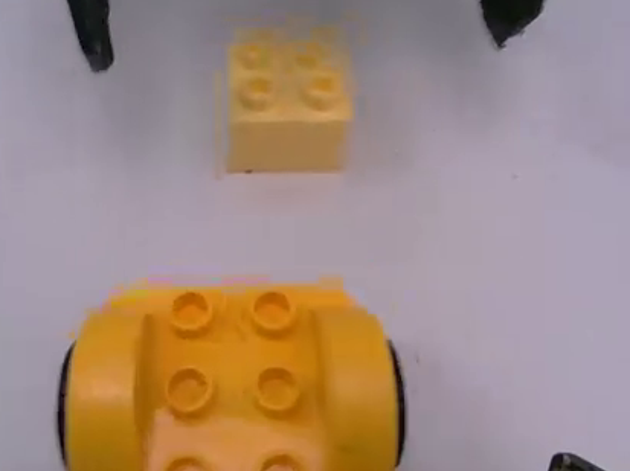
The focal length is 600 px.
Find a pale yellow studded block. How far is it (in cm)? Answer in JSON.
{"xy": [292, 105], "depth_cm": 15.4}
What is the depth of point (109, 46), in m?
0.13
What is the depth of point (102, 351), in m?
0.10
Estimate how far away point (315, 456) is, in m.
0.10
